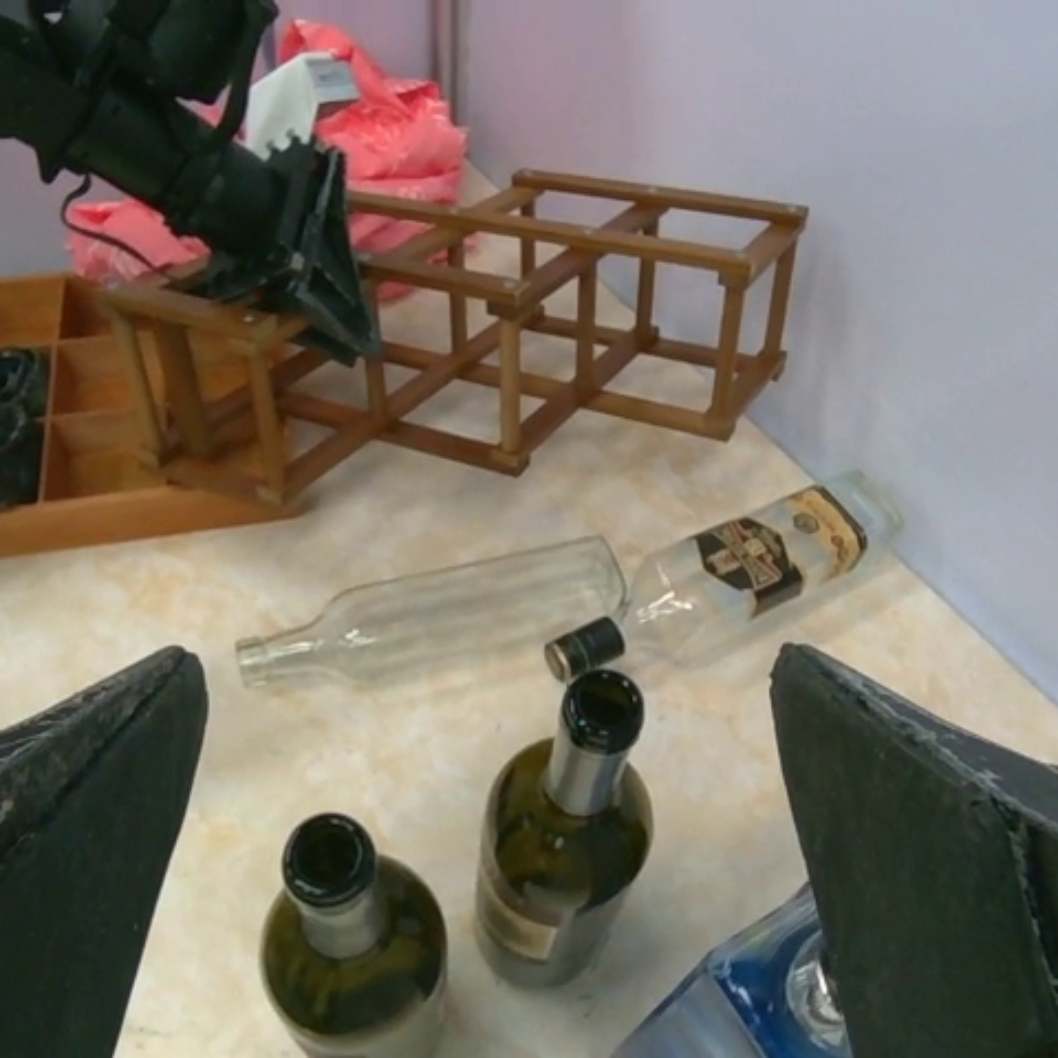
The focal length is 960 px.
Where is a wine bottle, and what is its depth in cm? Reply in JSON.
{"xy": [783, 556], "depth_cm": 65.2}
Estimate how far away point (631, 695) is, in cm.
33.0
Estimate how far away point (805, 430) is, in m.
0.785
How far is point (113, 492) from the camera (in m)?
0.721
